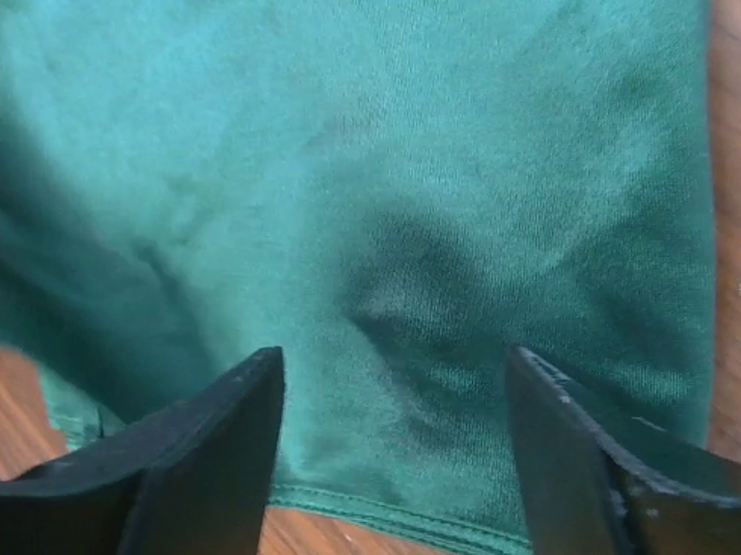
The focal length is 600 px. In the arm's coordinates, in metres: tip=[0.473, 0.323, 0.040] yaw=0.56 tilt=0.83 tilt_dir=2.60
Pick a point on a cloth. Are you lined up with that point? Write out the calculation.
Cloth: pixel (390, 148)
Where the gripper would land if lowered vertically: (421, 343)
Gap right in the picture ≈ -0.008 m
Gap up in the picture ≈ 0.052 m
Picture right, in the arm's axes = (cos(yaw), sin(yaw)) = (cos(0.56), sin(0.56)) = (0.847, 0.531)
Picture up, in the arm's axes = (-sin(yaw), cos(yaw)) = (-0.531, 0.847)
Move = gap right × picture right + gap up × picture up = -0.008 × (0.847, 0.531) + 0.052 × (-0.531, 0.847) = (-0.034, 0.040) m
New position = tip + move = (0.473, 0.323) + (-0.034, 0.040) = (0.439, 0.363) m
Distance to move = √((-0.034)² + 0.040²) = 0.052 m
Lined up (within 0.02 m)? 0.052 ≥ 0.02, so no
